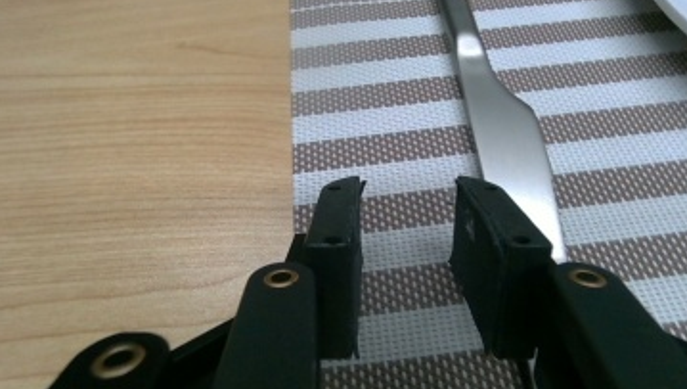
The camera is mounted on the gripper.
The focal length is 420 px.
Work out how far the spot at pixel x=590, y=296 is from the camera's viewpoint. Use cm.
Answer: About 6.1 cm
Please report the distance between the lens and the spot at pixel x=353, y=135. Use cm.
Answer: About 13.4 cm
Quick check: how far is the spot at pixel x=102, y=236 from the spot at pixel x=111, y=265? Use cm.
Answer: About 1.0 cm
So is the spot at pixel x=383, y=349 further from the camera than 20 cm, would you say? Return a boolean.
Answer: False
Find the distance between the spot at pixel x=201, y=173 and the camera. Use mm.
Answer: About 131 mm
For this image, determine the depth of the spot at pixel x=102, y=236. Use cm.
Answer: About 12.2 cm
